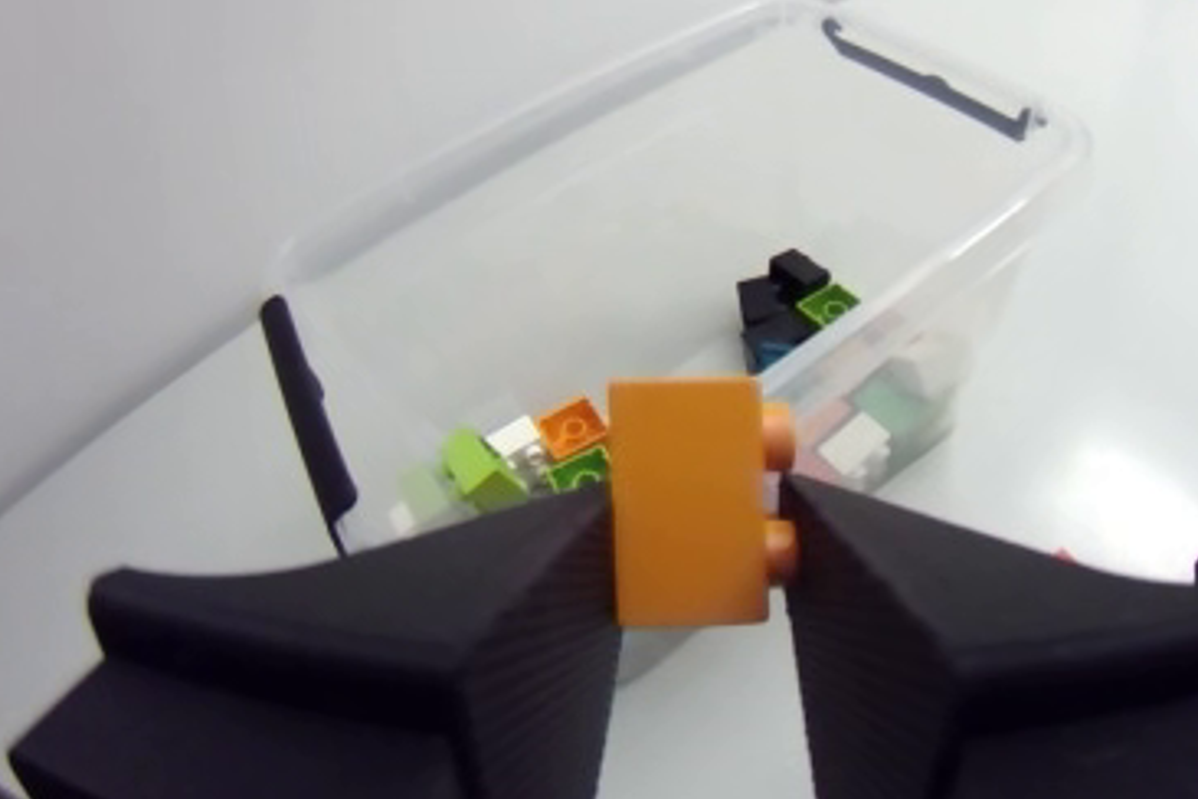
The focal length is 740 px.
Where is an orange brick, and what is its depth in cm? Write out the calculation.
Pixel: (689, 499)
Edges: (698, 376), (705, 628)
Size in pixels = sqrt((705 - 698)^2 + (628 - 376)^2) = 252 px
Physical size ≈ 3.4 cm
Depth = focal length * physical size / size in pixels = 740 * 3.4 / 252 = 10.0 cm
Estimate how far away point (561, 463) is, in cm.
35.2
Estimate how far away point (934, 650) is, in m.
0.045
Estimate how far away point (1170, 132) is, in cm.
51.9
